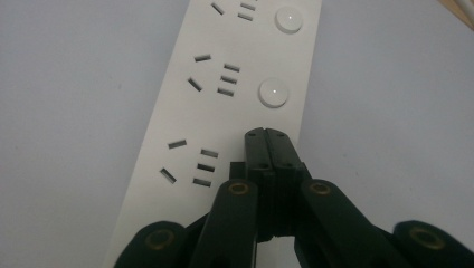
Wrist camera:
Q1. How much distance separates the camera from the power strip (centimeters)? Leave out the unit.
A1. 11.5

Q2. is the round button thinner than 2.6 cm across
True or false?
A2. true

Q3. Give me the depth of the round button. Answer in centimeters. Leave out the unit.
A3. 12.0

